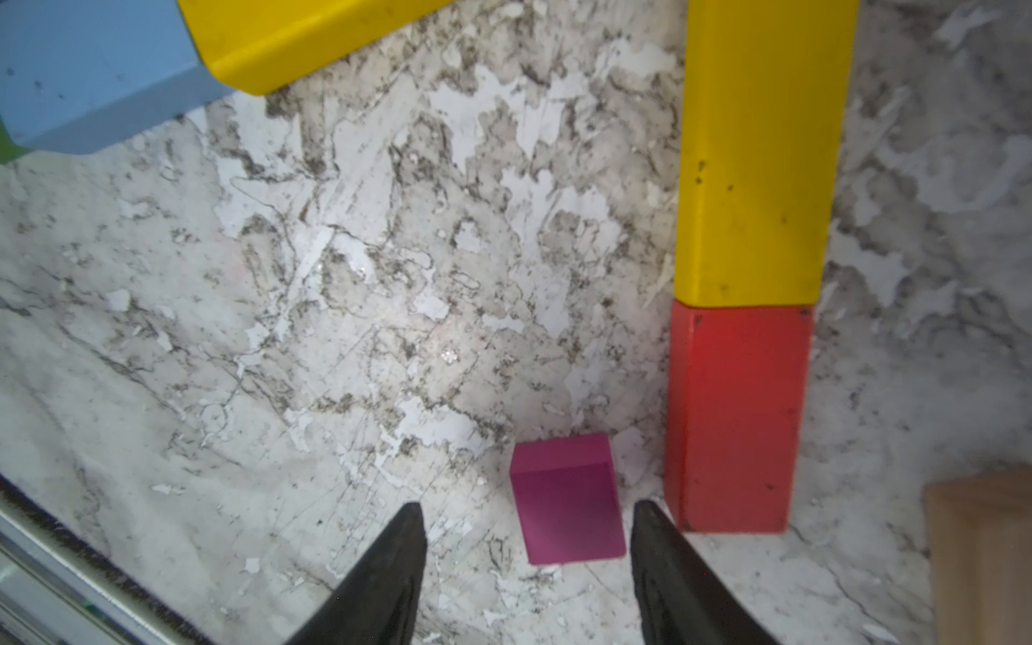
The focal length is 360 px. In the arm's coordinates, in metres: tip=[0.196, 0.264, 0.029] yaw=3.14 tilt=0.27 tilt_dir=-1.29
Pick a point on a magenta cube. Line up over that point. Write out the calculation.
Magenta cube: at (566, 502)
Spot straight below the gripper: (523, 498)
Error right in the image ≈ 0.012 m
Error up in the image ≈ 0.000 m
Image right, in the arm's axes = (cos(yaw), sin(yaw)) = (cos(3.14), sin(3.14)) = (-1.000, 0.002)
Image up, in the arm's axes = (-sin(yaw), cos(yaw)) = (-0.002, -1.000)
Move = error right × image right + error up × image up = 0.012 × (-1.000, 0.002) + 0.000 × (-0.002, -1.000) = (-0.012, 0.000) m
New position = tip + move = (0.196, 0.264) + (-0.012, 0.000) = (0.184, 0.264) m
Distance to move = √((-0.012)² + 0.000²) = 0.012 m
Lined up before moving (within 0.02 m)? 0.012 < 0.02, so yes
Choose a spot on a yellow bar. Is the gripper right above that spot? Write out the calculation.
Yellow bar: at (759, 150)
Spot straight below the gripper: (523, 498)
Error right in the image ≈ 0.052 m
Error up in the image ≈ 0.087 m
Image right, in the arm's axes = (cos(yaw), sin(yaw)) = (cos(3.14), sin(3.14)) = (-1.000, 0.002)
Image up, in the arm's axes = (-sin(yaw), cos(yaw)) = (-0.002, -1.000)
Move = error right × image right + error up × image up = 0.052 × (-1.000, 0.002) + 0.087 × (-0.002, -1.000) = (-0.052, -0.087) m
New position = tip + move = (0.196, 0.264) + (-0.052, -0.087) = (0.144, 0.177) m
Distance to move = √((-0.052)² + (-0.087)²) = 0.101 m
Lined up (within 0.02 m)? 0.101 ≥ 0.02, so no
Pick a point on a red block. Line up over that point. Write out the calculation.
Red block: at (738, 412)
Spot straight below the gripper: (523, 498)
Error right in the image ≈ 0.055 m
Error up in the image ≈ 0.029 m
Image right, in the arm's axes = (cos(yaw), sin(yaw)) = (cos(3.14), sin(3.14)) = (-1.000, 0.002)
Image up, in the arm's axes = (-sin(yaw), cos(yaw)) = (-0.002, -1.000)
Move = error right × image right + error up × image up = 0.055 × (-1.000, 0.002) + 0.029 × (-0.002, -1.000) = (-0.055, -0.029) m
New position = tip + move = (0.196, 0.264) + (-0.055, -0.029) = (0.141, 0.235) m
Distance to move = √((-0.055)² + (-0.029)²) = 0.062 m
Lined up before moving (within 0.02 m)? 0.062 ≥ 0.02, so no
